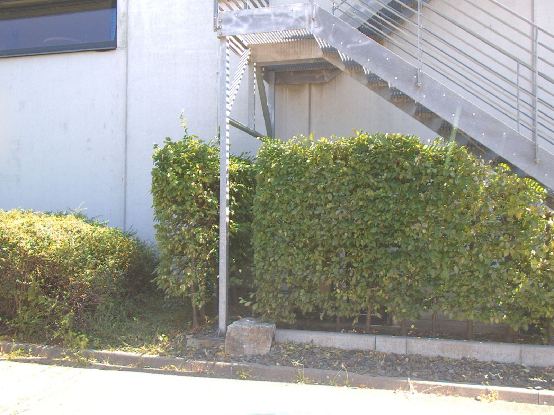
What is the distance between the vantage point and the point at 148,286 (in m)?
7.25

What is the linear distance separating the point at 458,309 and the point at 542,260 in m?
0.82

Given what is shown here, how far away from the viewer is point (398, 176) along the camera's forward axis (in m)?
5.28

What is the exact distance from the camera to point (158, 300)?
6852 mm

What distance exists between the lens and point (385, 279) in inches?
210

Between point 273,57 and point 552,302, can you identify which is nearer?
point 552,302

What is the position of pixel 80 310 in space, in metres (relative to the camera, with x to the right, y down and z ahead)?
(-2.17, 1.09, 6.14)

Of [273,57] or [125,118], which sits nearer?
[273,57]

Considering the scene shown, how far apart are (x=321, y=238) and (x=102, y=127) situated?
4.70 metres

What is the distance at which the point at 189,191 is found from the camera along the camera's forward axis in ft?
19.1

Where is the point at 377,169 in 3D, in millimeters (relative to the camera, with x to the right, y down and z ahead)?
(941, -339, 5279)

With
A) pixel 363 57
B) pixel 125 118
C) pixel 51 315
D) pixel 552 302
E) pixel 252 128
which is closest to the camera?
pixel 552 302

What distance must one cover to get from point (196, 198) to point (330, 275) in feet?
5.46

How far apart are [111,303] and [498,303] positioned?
3.84 meters

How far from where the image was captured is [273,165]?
5.56 meters

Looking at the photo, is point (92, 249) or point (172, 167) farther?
point (92, 249)

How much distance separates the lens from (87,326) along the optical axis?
590cm

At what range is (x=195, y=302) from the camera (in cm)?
698

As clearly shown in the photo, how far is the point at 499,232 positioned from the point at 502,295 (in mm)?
569

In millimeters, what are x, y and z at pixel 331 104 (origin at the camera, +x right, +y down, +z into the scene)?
(762, -1354, 7767)

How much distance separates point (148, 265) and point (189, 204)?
5.44ft

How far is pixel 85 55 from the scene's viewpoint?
8.76 m

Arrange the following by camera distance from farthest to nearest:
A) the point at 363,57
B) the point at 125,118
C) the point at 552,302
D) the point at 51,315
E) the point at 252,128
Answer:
the point at 125,118
the point at 252,128
the point at 51,315
the point at 363,57
the point at 552,302
